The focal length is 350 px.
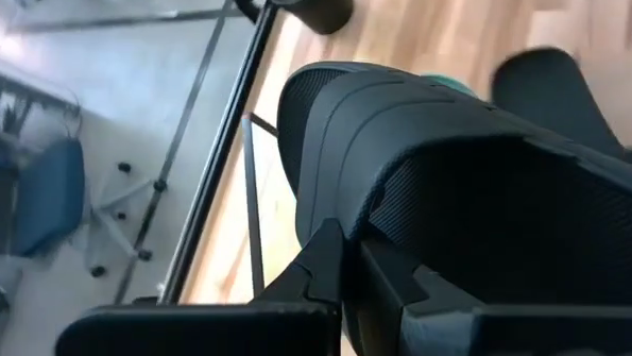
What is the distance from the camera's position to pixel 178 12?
2.465 m

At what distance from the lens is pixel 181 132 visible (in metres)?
2.080

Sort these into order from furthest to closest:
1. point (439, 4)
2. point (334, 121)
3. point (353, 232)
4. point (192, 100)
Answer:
point (192, 100) > point (439, 4) > point (334, 121) > point (353, 232)

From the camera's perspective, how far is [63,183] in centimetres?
159.6

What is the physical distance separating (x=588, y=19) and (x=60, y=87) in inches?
147.31

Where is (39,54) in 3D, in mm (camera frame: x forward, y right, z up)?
(3432, -2754, 1230)

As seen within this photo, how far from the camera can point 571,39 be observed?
0.379 meters

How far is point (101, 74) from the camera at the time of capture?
275.2 centimetres

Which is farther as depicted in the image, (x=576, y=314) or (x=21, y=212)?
(x=21, y=212)

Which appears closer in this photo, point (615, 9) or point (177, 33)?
point (615, 9)

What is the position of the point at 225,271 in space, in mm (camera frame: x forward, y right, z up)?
(522, -137, -141)

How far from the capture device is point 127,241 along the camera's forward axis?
2.072 m

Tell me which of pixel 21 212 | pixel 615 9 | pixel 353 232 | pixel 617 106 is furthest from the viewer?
pixel 21 212

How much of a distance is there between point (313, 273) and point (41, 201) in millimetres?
2046

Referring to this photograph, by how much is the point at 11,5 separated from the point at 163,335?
18.451 ft

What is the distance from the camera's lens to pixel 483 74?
417 millimetres

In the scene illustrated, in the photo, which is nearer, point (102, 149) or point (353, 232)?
point (353, 232)

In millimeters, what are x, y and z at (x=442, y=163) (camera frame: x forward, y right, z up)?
(125, 46, 5)

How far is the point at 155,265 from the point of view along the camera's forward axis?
192.7 cm

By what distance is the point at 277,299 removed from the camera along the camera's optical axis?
0.059 meters

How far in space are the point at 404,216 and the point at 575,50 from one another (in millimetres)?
388

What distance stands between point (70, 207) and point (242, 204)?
141.5 centimetres

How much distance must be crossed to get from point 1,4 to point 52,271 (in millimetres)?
3475
